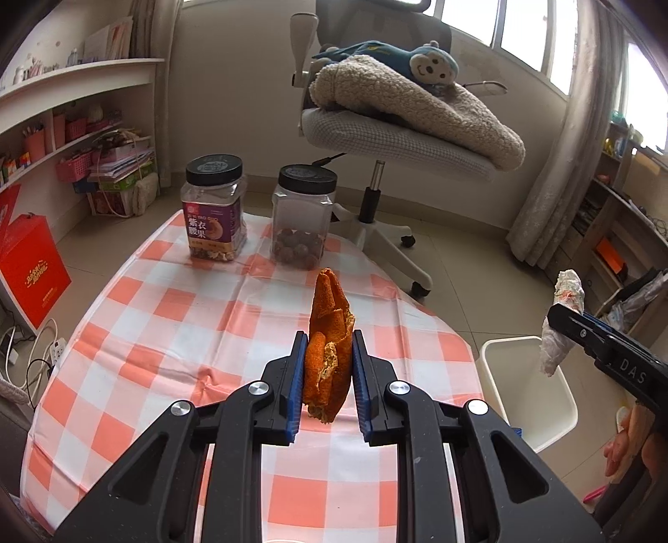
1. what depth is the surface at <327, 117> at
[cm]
41 cm.
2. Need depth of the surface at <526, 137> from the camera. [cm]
94 cm.
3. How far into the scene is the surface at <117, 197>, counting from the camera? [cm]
86 cm.
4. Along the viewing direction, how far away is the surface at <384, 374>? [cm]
9 cm.
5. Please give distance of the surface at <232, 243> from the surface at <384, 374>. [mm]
378 mm.
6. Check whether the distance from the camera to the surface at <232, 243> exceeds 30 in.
No.
